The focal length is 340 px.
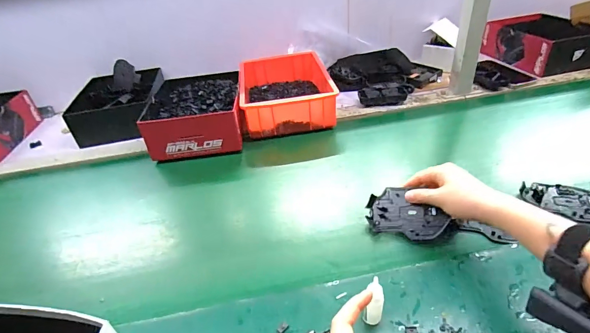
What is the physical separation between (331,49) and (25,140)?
0.83 meters

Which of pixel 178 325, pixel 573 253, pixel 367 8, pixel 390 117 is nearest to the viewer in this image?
pixel 573 253

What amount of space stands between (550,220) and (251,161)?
0.49 metres

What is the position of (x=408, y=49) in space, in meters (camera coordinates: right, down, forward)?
(0.336, -0.346, 0.990)

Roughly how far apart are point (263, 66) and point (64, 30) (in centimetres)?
74.4

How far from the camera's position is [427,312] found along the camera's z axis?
392 mm

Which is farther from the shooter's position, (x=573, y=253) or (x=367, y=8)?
(x=367, y=8)

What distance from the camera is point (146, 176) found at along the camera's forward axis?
0.67 metres

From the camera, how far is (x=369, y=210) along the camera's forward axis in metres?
0.52

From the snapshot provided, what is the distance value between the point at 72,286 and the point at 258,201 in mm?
291

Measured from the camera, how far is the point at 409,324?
1.260 ft

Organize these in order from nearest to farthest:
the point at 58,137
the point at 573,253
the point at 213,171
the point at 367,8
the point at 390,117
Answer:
the point at 573,253 < the point at 213,171 < the point at 390,117 < the point at 58,137 < the point at 367,8

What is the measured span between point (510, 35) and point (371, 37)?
376 millimetres

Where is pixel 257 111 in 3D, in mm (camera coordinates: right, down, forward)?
(-77, -114, 689)

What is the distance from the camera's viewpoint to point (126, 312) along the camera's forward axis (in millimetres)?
448

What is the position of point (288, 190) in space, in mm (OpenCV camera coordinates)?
(-11, 42, 598)

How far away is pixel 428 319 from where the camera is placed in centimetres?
38.6

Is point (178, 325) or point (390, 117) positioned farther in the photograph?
point (390, 117)

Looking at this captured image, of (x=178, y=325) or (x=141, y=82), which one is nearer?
(x=178, y=325)

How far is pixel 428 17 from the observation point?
0.96 m

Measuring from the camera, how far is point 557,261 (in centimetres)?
30.7

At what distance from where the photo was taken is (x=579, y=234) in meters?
0.30

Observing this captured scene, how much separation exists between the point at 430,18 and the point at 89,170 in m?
0.96
